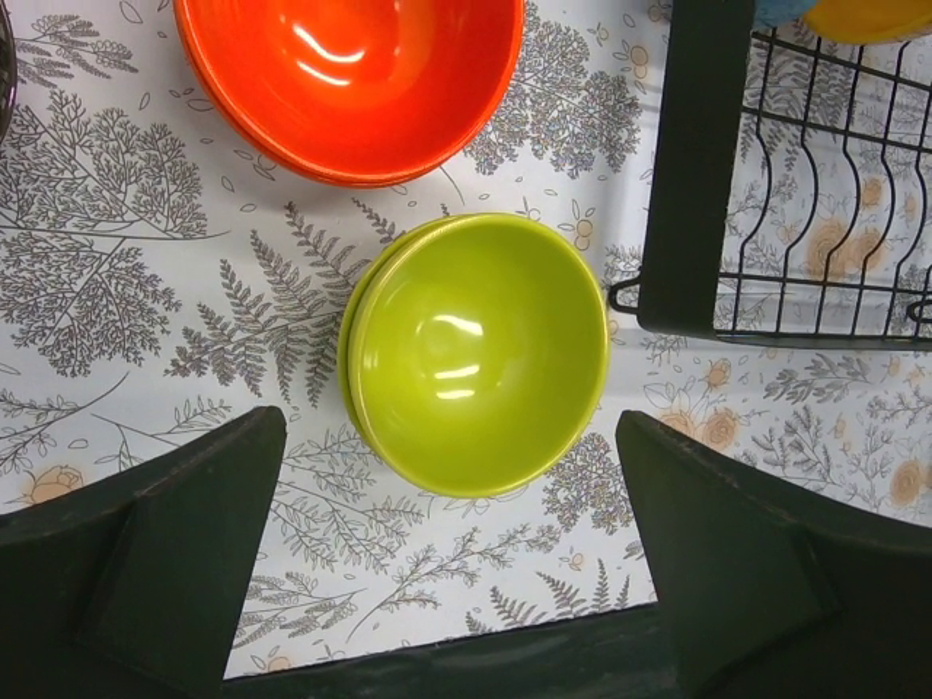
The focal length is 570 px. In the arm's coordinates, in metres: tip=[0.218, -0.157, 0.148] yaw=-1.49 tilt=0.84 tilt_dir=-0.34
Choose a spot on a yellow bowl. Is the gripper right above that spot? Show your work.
Yellow bowl: at (855, 25)
Where the gripper would land: (362, 374)
Error right in the picture: about 0.229 m
Error up in the picture: about 0.156 m
Picture right, in the arm's axes = (cos(yaw), sin(yaw)) = (cos(-1.49), sin(-1.49)) = (0.081, -0.997)
Picture up, in the arm's axes = (-sin(yaw), cos(yaw)) = (0.997, 0.081)
Move = error right * picture right + error up * picture up = 0.229 * (0.081, -0.997) + 0.156 * (0.997, 0.081) = (0.174, -0.216) m
Goal = tip + move = (0.218, -0.157) + (0.174, -0.216) = (0.392, -0.373) m
Length of the move = sqrt(0.174^2 + (-0.216)^2) = 0.277 m
Lined up (within 0.02 m)? 0.277 >= 0.02, so no
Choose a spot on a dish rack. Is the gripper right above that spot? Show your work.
Dish rack: at (788, 219)
Where the gripper would land: (362, 374)
Error right in the picture: about 0.287 m
Error up in the picture: about 0.077 m
Picture right, in the arm's axes = (cos(yaw), sin(yaw)) = (cos(-1.49), sin(-1.49)) = (0.081, -0.997)
Picture up, in the arm's axes = (-sin(yaw), cos(yaw)) = (0.997, 0.081)
Move = error right * picture right + error up * picture up = 0.287 * (0.081, -0.997) + 0.077 * (0.997, 0.081) = (0.100, -0.280) m
Goal = tip + move = (0.218, -0.157) + (0.100, -0.280) = (0.318, -0.437) m
Length of the move = sqrt(0.100^2 + (-0.280)^2) = 0.297 m
Lined up (within 0.02 m)? 0.297 >= 0.02, so no
